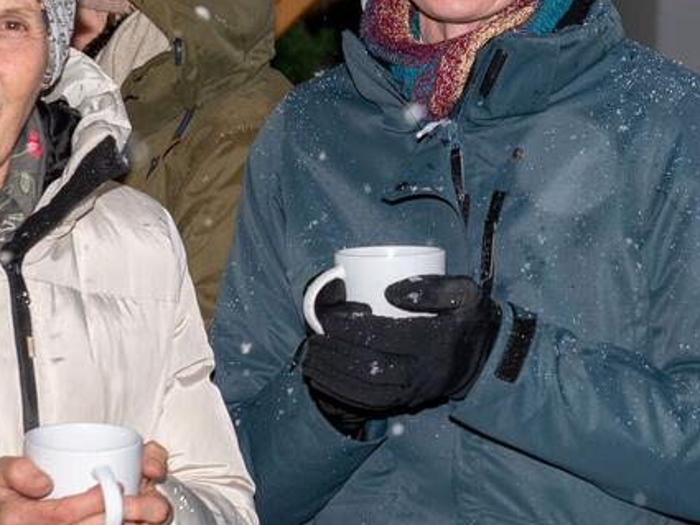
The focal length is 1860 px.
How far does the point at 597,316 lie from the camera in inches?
96.4

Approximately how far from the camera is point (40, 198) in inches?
99.8

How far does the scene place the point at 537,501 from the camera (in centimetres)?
244

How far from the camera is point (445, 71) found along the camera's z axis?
2592mm

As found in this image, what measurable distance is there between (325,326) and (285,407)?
0.29 meters

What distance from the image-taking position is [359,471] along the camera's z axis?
2559 millimetres

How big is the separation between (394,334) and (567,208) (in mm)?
363

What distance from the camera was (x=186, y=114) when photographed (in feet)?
12.1

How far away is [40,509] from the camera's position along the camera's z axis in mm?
2125

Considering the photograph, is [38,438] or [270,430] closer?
[38,438]

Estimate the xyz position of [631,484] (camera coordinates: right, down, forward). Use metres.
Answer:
(0.36, 0.28, 2.36)

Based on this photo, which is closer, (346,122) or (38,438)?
(38,438)

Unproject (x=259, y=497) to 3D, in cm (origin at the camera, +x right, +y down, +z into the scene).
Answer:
(-12, 32, 258)

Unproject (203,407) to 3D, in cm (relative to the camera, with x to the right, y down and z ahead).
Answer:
(-20, 20, 256)

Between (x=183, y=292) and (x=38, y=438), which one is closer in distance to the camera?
(x=38, y=438)

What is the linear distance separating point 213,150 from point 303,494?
1090 millimetres

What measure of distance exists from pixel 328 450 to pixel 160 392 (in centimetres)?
25

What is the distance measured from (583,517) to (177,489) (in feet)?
1.73

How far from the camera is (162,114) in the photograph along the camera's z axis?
371 cm

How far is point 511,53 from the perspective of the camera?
8.15 ft

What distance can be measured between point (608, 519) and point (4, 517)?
0.78 metres
